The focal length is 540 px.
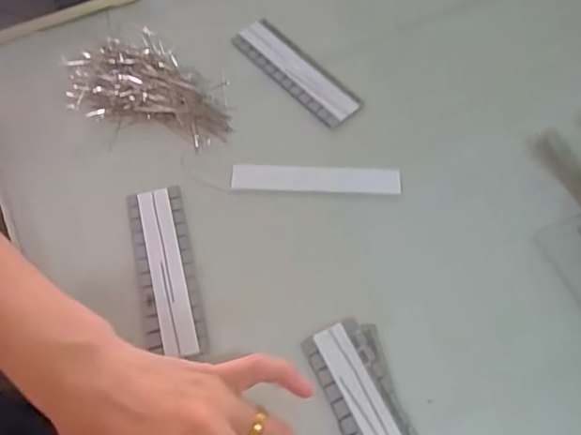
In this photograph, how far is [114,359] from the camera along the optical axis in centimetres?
28.1

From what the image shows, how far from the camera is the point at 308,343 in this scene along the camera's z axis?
34.9 centimetres

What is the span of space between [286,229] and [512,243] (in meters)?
0.16

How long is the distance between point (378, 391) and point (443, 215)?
136 millimetres

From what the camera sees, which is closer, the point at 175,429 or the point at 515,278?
the point at 175,429

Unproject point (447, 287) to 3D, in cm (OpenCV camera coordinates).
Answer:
(11.1, 4.9, 38.2)

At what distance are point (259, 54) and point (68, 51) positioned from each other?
16.0cm

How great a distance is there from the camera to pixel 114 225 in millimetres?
387

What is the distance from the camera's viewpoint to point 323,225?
0.39 meters

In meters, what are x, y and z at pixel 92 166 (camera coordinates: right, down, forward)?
(-0.149, -0.038, 0.406)

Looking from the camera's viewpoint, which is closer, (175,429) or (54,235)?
(175,429)

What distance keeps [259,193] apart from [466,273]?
160 mm

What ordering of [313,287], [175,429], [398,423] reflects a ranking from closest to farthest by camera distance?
[175,429] < [398,423] < [313,287]

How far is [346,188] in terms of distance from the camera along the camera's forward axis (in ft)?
1.33

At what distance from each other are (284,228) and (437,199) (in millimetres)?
114

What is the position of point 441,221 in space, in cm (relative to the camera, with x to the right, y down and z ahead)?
(11.0, 0.3, 39.2)

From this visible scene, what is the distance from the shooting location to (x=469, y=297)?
37.8 centimetres

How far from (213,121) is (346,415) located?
0.24 metres

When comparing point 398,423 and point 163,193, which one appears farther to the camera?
point 163,193

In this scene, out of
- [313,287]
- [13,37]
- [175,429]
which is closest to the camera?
[175,429]

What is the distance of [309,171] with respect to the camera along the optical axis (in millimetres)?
409

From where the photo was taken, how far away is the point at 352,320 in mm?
357

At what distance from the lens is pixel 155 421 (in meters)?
0.26
